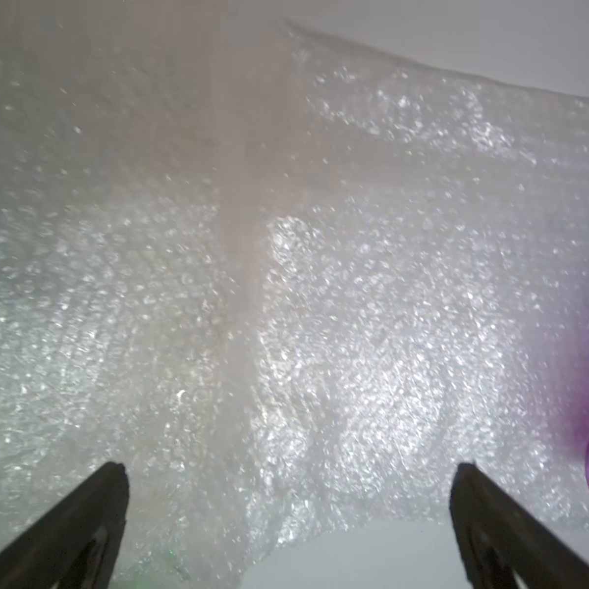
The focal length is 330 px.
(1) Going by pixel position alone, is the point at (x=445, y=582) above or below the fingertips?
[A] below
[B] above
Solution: A
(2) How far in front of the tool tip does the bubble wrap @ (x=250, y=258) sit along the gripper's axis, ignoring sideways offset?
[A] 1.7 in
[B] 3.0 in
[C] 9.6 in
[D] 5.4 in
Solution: D
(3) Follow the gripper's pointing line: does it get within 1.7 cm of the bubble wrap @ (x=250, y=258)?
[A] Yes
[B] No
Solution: B
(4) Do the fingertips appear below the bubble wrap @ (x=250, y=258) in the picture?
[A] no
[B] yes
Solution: B
